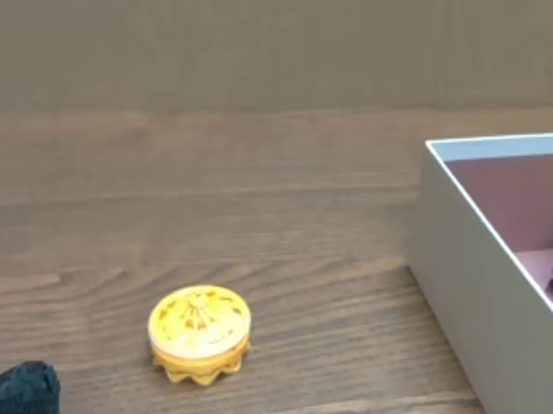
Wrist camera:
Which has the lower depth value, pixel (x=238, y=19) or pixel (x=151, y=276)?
pixel (x=151, y=276)
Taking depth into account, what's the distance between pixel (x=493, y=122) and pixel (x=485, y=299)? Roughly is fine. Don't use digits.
thirty-six centimetres
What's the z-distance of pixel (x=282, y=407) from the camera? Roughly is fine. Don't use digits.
thirty-one centimetres
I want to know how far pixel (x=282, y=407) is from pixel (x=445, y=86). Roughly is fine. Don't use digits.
forty-two centimetres
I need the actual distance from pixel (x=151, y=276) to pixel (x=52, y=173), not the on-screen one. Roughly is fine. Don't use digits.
sixteen centimetres
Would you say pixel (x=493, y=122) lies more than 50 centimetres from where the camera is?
yes
